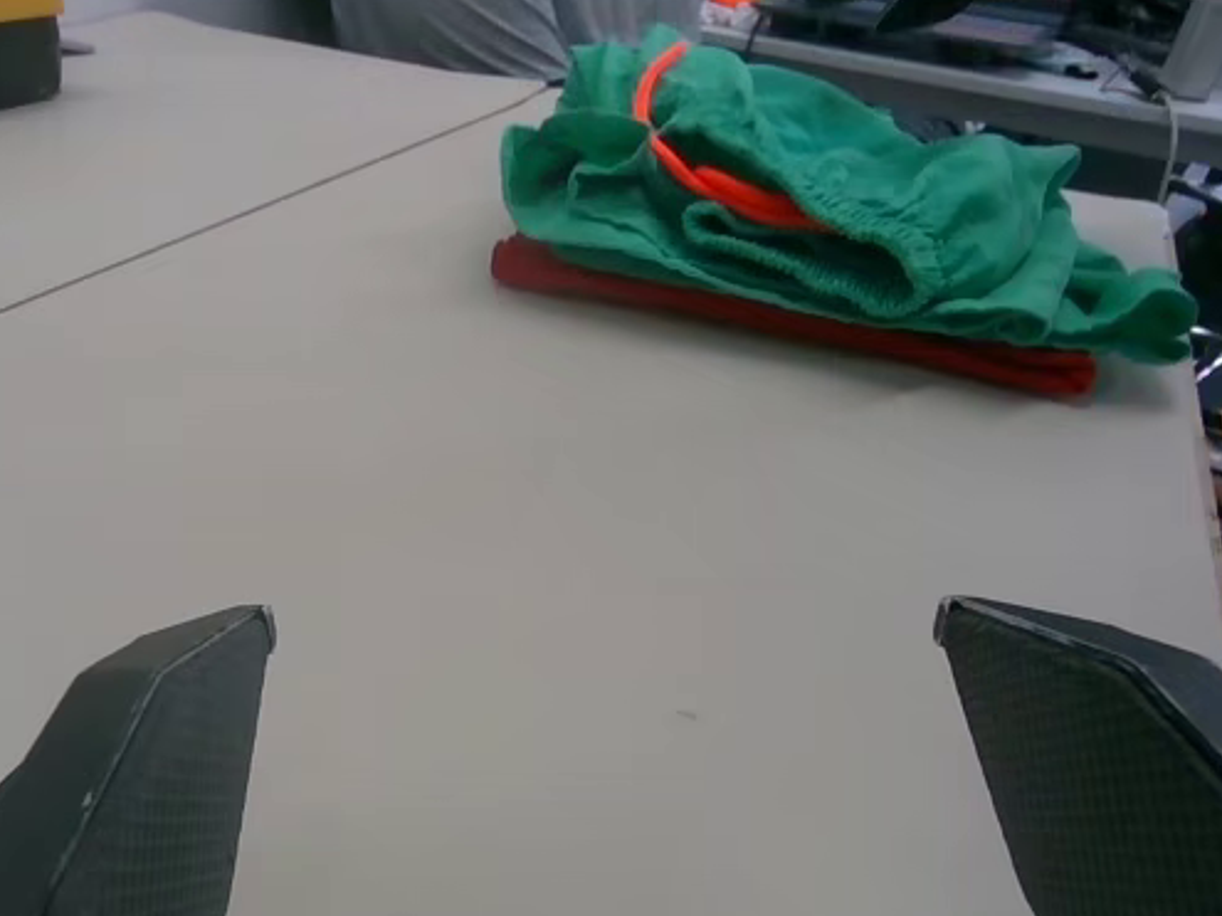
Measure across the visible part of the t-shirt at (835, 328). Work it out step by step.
Actual size ≈ 22.9 cm
Opposite edges: (492, 257), (1091, 382)
Apparent size = √((1091 − 492)² + (382 − 257)²) = 612 px
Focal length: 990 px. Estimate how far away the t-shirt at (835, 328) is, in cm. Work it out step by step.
Depth = focal length × actual size / apparent size = 990 × 22.9 / 612 = 37.0 cm
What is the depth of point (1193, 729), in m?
0.065
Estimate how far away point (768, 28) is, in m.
0.932
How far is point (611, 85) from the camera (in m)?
0.414
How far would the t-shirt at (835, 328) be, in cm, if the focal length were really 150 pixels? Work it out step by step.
Depth = focal length × actual size / apparent size = 150 × 22.9 / 612 = 5.6 cm
